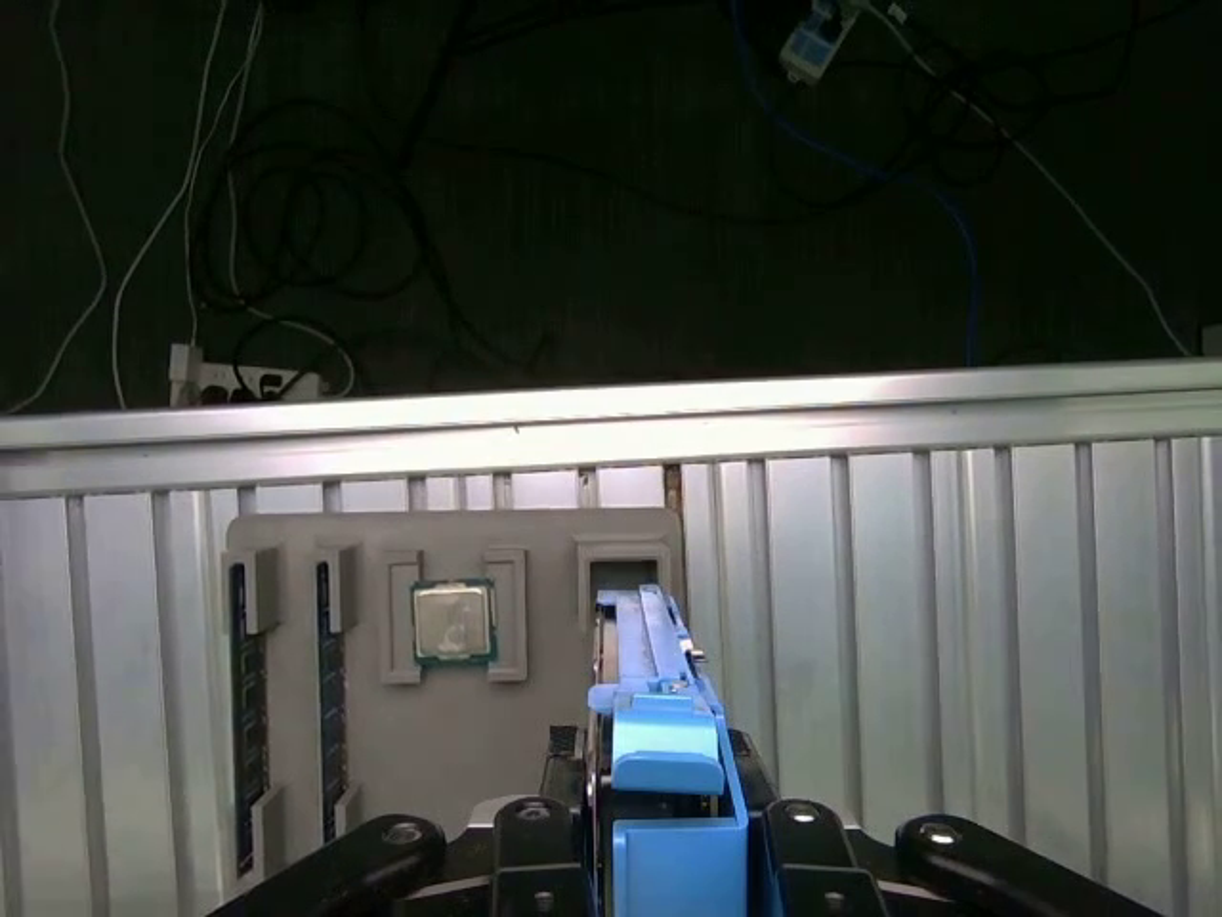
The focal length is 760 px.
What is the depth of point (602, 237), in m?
1.196
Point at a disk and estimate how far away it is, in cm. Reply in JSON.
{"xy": [659, 734], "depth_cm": 12.1}
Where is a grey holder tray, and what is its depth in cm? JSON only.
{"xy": [556, 669], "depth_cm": 34.6}
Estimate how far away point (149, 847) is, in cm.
35.3
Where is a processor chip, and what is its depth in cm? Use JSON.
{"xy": [453, 623], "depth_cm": 33.4}
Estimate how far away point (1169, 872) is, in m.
0.368
